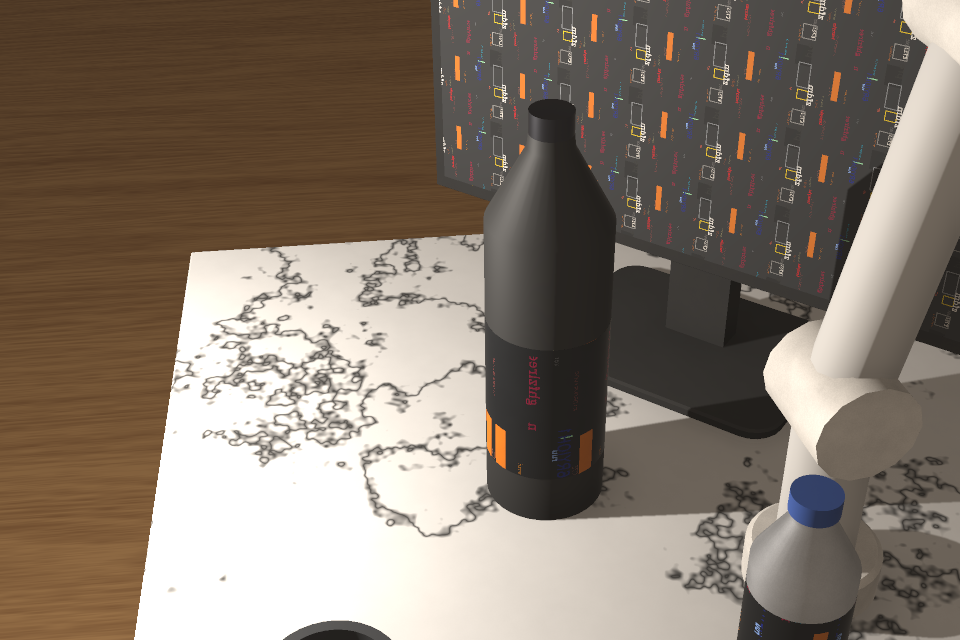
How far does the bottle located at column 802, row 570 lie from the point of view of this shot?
744 mm
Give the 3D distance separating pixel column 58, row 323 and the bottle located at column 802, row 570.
1756 mm
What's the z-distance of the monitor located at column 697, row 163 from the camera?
1044 mm
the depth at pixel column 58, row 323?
2249 mm
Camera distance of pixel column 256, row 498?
1000 mm
